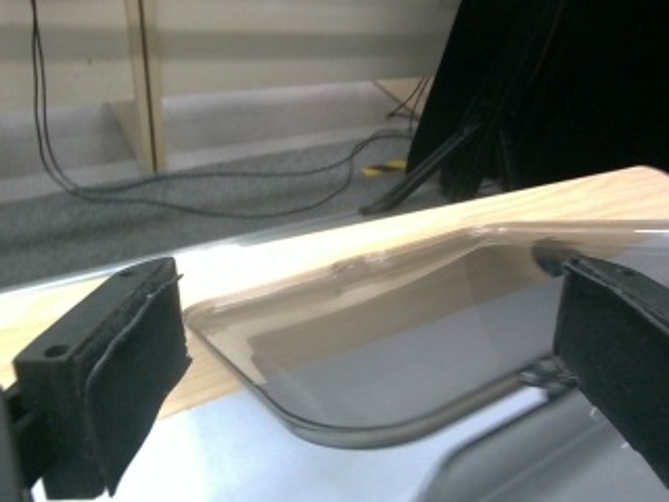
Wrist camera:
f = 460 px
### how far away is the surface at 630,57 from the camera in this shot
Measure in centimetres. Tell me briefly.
The range from the camera to the surface at 630,57 is 111.4 centimetres.

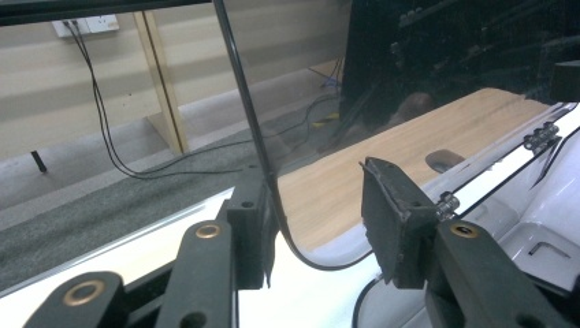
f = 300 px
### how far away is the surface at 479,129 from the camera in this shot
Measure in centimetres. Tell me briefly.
The range from the camera to the surface at 479,129 is 17.7 centimetres.

